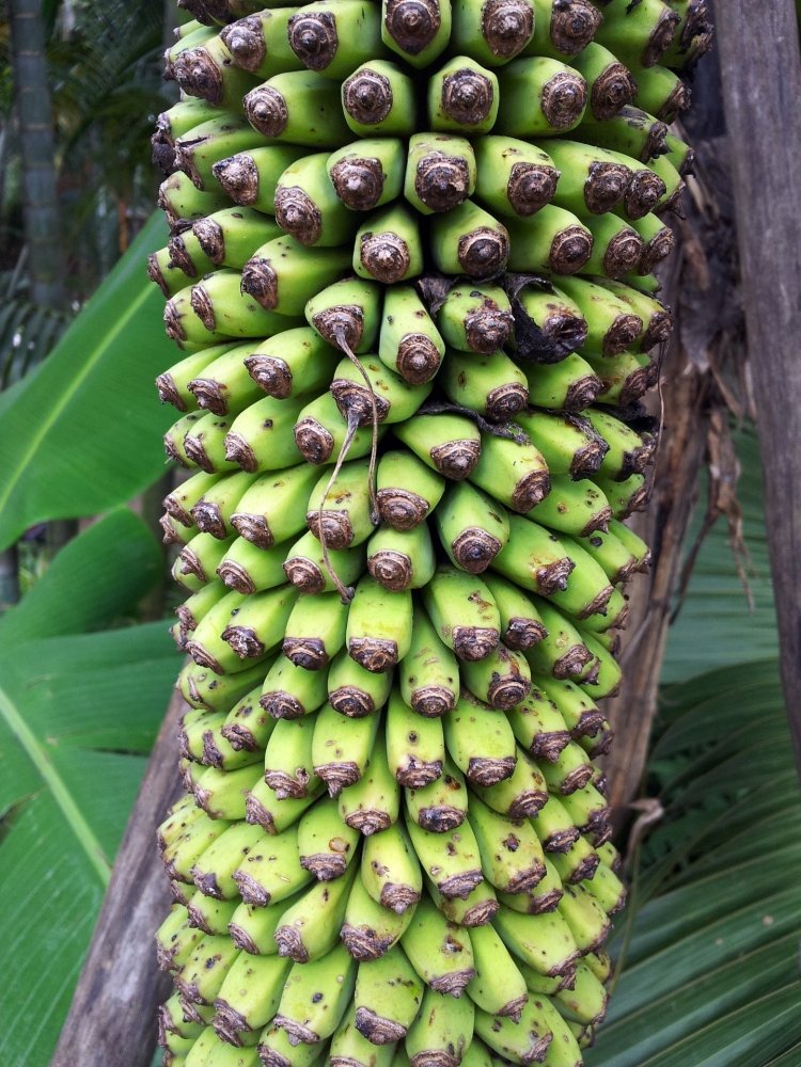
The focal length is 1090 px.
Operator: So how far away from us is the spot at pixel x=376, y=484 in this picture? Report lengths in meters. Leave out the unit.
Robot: 0.506
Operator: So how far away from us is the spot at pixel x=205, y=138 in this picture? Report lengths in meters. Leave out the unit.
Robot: 0.533
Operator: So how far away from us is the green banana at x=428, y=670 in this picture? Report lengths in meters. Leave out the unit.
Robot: 0.508
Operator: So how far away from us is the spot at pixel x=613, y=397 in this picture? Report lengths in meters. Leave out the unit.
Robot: 0.558
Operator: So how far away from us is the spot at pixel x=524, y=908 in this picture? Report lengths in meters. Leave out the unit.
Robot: 0.532
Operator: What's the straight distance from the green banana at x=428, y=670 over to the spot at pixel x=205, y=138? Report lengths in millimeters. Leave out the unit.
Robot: 280
